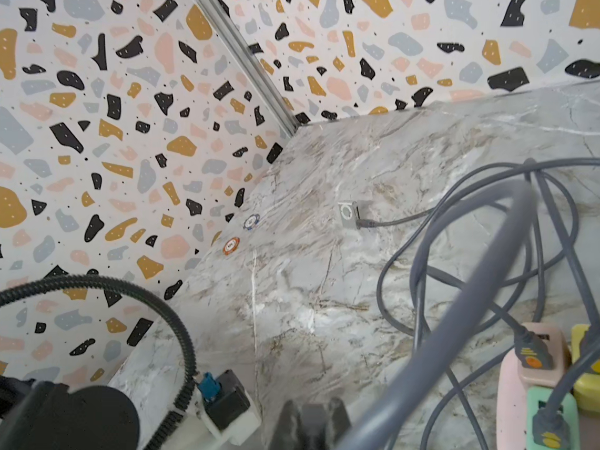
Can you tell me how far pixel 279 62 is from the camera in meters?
0.81

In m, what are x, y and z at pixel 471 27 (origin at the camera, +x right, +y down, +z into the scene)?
(0.260, -0.278, 0.519)

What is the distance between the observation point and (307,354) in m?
0.44

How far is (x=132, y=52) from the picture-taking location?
0.71m

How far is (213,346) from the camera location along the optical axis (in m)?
0.55

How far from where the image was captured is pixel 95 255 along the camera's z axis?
0.70m

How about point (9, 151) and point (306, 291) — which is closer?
point (306, 291)

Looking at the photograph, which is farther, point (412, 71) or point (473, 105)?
point (412, 71)

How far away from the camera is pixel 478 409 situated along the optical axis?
29.8cm

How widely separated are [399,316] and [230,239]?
42.7cm

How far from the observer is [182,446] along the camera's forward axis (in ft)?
0.96

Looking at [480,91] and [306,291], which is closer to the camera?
[306,291]

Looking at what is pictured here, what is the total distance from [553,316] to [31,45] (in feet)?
2.73

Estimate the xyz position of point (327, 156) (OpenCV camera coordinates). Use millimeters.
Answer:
(59, -131, 722)

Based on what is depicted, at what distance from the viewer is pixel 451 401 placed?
31.3 centimetres

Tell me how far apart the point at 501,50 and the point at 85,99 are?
0.72 meters

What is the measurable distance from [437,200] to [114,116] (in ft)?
2.02

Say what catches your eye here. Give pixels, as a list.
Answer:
- grey round cable (491,249)
